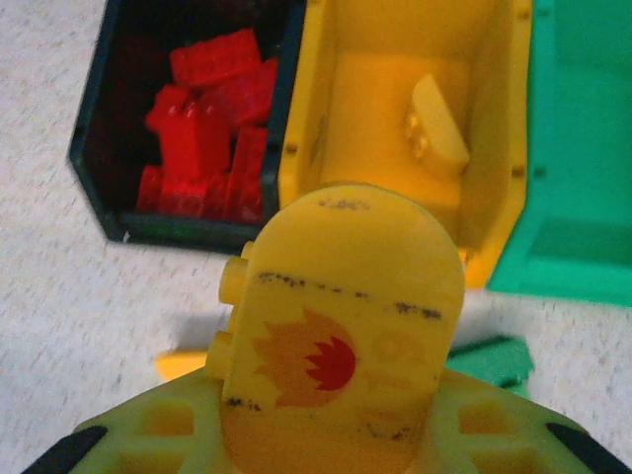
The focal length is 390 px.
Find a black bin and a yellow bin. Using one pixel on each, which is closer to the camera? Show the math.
Black bin: pixel (113, 145), depth: about 23.7 cm
Yellow bin: pixel (367, 49), depth: about 28.2 cm
Depths: 23.7 < 28.2
Closer: black bin
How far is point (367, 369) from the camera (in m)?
0.07
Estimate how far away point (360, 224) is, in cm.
6.6
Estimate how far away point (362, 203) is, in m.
0.07
